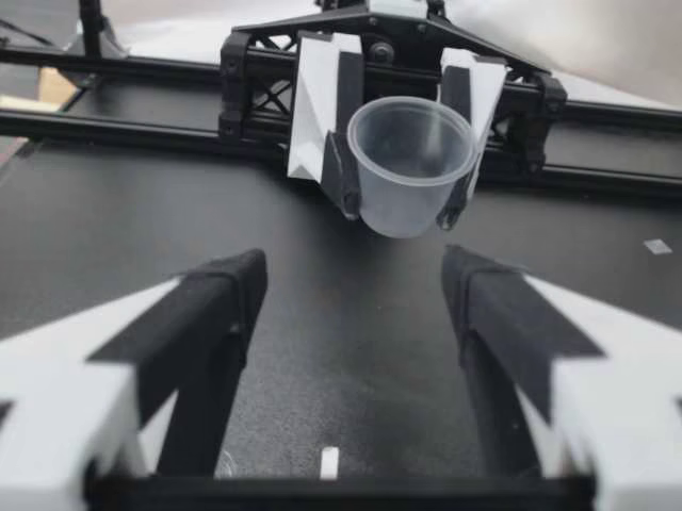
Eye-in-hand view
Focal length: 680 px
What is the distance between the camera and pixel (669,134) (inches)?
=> 33.6 in
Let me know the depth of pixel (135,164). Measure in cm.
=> 66.0 cm
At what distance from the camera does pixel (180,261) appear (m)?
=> 0.537 m
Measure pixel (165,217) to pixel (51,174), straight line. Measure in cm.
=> 13.4 cm
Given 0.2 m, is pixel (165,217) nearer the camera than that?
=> no
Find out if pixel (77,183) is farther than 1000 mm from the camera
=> no
